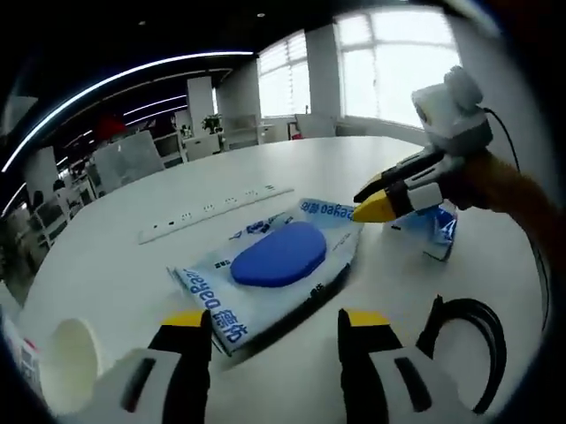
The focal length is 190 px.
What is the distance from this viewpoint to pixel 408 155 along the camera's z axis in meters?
0.704

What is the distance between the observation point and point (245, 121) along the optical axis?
2.217 meters

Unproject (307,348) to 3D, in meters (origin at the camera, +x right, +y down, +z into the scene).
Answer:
(0.020, 0.092, 0.116)

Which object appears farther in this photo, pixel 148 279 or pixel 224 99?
pixel 224 99

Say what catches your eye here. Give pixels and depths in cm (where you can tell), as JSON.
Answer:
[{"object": "white table", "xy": [132, 274], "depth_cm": 18.3}, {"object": "small blue-and-white packet", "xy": [438, 224], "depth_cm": 19.6}, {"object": "white power strip", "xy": [213, 212], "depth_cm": 30.2}, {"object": "flat white-and-blue wet-wipe pack", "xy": [210, 299], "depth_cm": 13.5}, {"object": "white paper cup", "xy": [70, 362]}]

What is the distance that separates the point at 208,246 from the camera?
0.229 m

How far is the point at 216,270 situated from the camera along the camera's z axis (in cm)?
17.5

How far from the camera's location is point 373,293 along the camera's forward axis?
0.151 metres

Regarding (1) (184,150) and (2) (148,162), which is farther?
(1) (184,150)

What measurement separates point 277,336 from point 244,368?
37 mm

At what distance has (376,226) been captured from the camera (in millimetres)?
240

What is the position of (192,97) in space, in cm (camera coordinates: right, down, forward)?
(-266.0, -384.0, 425.3)

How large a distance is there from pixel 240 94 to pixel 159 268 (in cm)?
555.6

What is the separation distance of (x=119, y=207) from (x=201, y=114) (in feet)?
18.849

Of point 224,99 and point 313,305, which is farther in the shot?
point 224,99

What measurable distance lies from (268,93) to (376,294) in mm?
4568

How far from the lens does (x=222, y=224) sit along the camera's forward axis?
27.0 centimetres

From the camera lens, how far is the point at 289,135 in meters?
2.911
